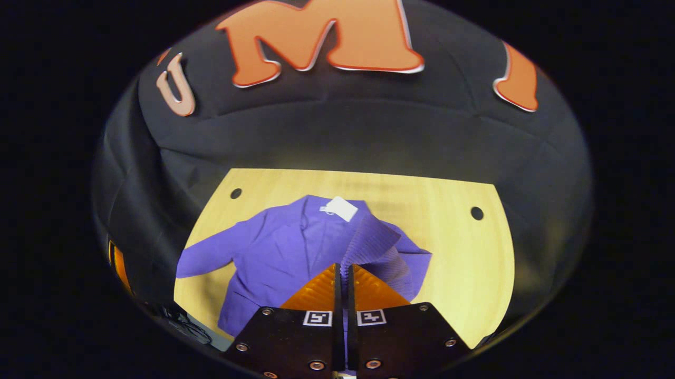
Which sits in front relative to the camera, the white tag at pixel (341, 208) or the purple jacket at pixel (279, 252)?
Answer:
purple jacket
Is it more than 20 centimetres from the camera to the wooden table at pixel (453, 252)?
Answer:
yes
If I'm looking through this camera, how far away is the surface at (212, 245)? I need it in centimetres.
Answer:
40
